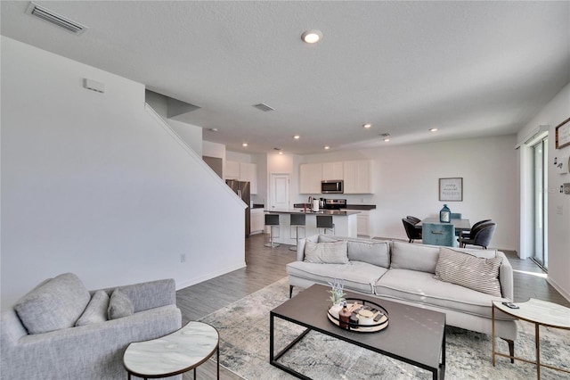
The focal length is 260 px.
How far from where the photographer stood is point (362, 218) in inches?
305

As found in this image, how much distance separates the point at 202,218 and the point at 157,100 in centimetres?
240

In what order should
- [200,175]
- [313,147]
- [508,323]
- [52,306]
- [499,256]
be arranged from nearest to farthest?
1. [52,306]
2. [508,323]
3. [499,256]
4. [200,175]
5. [313,147]

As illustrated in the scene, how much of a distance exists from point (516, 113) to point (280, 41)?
4487 millimetres

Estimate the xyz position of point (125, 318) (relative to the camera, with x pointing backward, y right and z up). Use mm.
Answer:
(-1593, -990, -791)

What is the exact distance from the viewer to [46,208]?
8.49 ft

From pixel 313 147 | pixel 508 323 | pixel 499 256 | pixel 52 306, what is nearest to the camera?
pixel 52 306

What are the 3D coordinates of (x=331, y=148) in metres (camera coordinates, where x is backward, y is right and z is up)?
(-7.88, 1.43, 1.27)

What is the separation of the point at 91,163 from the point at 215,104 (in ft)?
6.05

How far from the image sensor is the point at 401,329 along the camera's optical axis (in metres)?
1.82

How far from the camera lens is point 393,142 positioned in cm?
684

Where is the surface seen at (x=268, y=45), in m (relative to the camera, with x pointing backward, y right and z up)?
(-2.37, -0.15, 1.33)

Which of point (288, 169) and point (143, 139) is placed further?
point (288, 169)

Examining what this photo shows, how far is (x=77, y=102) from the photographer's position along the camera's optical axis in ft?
9.20

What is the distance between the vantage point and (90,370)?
1.43 m

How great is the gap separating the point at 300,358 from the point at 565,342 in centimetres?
241

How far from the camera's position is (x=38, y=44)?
245cm

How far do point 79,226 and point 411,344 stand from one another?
10.9 ft

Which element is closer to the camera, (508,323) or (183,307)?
(508,323)

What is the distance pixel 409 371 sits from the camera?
6.43ft

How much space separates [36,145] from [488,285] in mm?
4522

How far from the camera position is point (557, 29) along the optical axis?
213cm

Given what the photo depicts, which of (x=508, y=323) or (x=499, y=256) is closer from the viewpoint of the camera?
(x=508, y=323)
